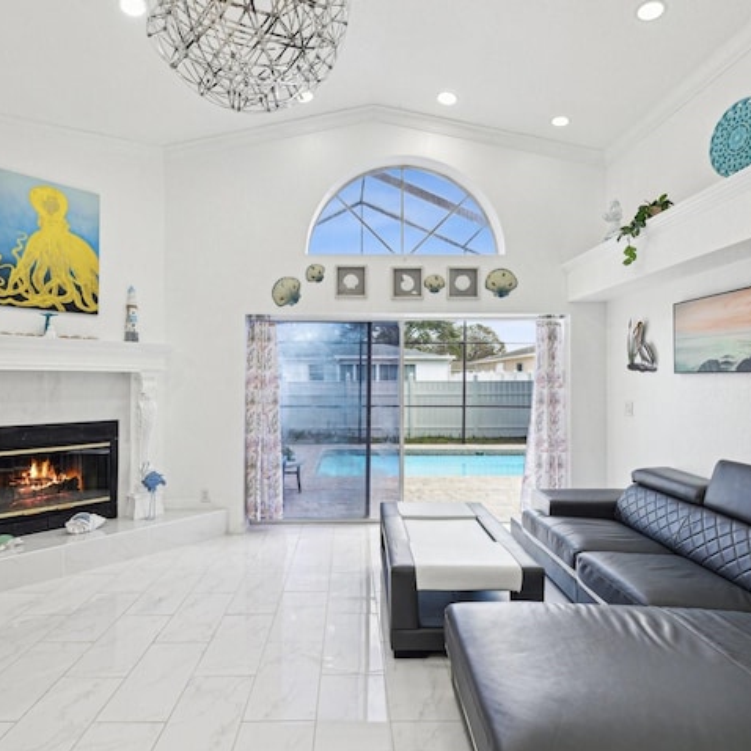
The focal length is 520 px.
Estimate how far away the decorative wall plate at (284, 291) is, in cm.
489.5
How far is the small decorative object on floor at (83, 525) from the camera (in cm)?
419.3
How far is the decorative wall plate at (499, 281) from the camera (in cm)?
491.4
